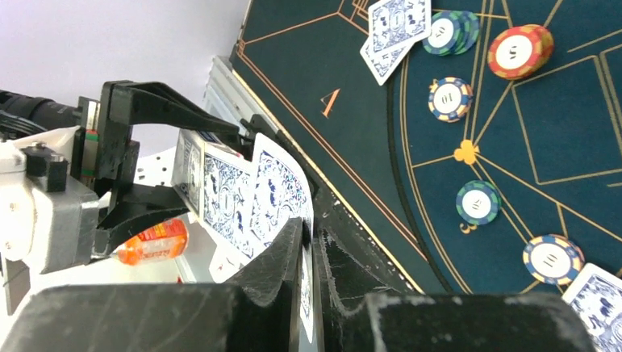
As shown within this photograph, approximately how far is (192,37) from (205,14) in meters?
0.051

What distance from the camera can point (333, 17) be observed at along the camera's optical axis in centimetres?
47.0

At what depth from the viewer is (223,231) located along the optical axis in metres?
0.234

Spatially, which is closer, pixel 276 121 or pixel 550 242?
pixel 550 242

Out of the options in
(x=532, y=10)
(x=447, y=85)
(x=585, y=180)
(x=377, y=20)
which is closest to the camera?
(x=585, y=180)

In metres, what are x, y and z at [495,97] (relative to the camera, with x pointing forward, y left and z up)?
(0.320, -0.169, 0.072)

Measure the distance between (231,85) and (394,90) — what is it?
383mm

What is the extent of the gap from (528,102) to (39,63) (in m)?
0.688

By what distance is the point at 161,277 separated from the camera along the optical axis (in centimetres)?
97.4

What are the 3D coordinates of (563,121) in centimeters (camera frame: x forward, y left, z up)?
(28.1, -20.4, 4.4)

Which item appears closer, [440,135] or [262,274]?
[262,274]

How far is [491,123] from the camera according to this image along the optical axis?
1.061ft

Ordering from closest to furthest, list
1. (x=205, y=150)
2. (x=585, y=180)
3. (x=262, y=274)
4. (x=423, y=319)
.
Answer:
(x=423, y=319) < (x=262, y=274) < (x=205, y=150) < (x=585, y=180)

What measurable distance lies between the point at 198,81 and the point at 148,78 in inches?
3.90

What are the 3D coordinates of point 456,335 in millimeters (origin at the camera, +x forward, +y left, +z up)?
(32, -13, -15)

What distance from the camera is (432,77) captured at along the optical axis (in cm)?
36.5

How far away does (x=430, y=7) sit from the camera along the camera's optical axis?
34.8cm

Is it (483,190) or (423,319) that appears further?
(483,190)

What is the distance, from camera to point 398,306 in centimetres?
3.3

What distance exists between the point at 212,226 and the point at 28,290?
3.973 feet

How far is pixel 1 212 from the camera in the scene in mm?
164

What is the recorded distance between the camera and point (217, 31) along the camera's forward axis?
2.230 ft

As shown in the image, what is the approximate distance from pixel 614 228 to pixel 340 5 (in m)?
0.379
